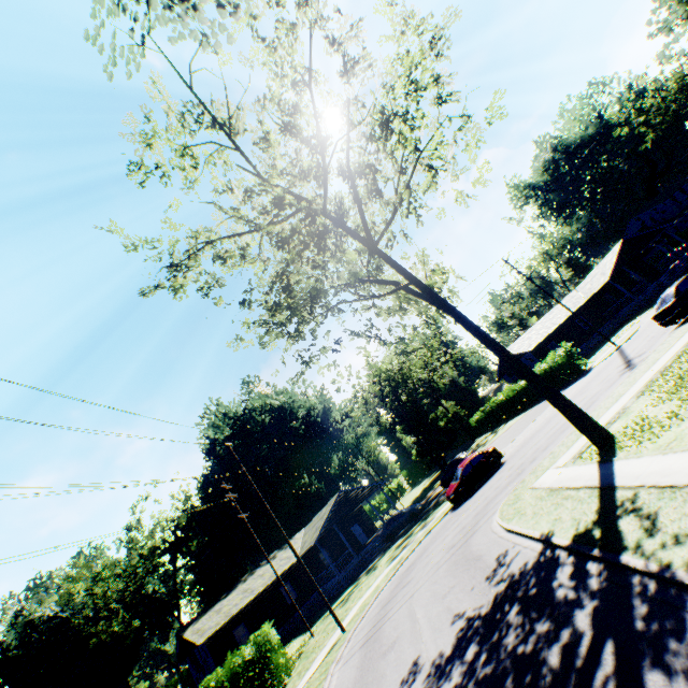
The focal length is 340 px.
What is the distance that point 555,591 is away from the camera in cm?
737

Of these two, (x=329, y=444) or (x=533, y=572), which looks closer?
(x=533, y=572)

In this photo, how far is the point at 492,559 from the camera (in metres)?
11.3

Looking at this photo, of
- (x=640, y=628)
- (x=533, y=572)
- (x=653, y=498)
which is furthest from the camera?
(x=533, y=572)

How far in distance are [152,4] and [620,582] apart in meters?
19.8

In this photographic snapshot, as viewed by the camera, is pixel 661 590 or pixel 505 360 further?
pixel 505 360

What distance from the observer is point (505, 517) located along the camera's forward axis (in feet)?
43.9

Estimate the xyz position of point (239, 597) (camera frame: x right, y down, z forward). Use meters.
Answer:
(-9.65, 23.30, 31.66)

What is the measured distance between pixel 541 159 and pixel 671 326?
77.3 m

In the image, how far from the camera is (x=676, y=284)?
18.7 metres

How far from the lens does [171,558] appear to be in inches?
1767

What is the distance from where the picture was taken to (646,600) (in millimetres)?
5438

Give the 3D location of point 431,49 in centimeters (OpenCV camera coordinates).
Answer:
(347, -1165, 1362)

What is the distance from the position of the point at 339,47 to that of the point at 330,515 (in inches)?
1398

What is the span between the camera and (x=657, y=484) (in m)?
7.62

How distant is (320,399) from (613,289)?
48.1 m

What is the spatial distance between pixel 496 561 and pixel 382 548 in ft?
83.4

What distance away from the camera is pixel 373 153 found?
37.4ft

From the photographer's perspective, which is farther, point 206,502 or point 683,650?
point 206,502

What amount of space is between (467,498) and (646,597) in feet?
61.4

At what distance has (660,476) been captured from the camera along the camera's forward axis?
7773 millimetres

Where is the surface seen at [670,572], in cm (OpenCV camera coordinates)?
(509, 357, 537)

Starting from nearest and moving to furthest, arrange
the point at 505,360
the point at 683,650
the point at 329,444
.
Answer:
the point at 683,650 < the point at 505,360 < the point at 329,444
